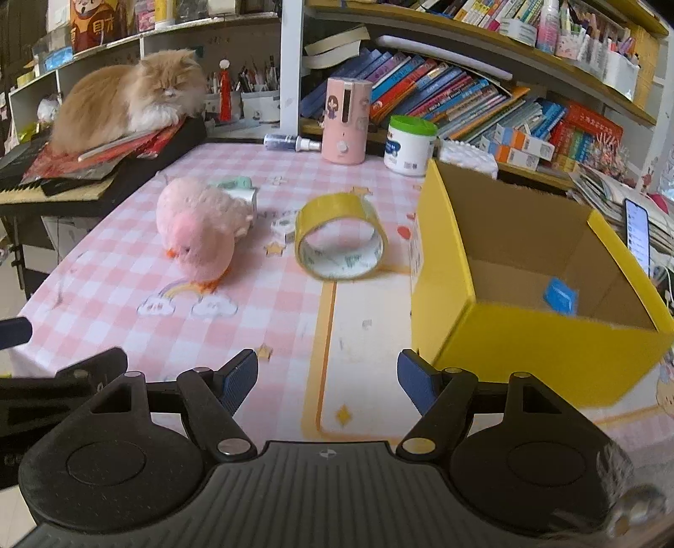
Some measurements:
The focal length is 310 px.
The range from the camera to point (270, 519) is 38 mm.
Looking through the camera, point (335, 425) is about 213 mm away.
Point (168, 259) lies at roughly 335 mm from the camera.
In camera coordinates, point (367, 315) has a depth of 294 mm.
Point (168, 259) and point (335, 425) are 259 mm apart.
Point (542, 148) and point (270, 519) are 798 mm apart.
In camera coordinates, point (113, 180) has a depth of 460 mm.
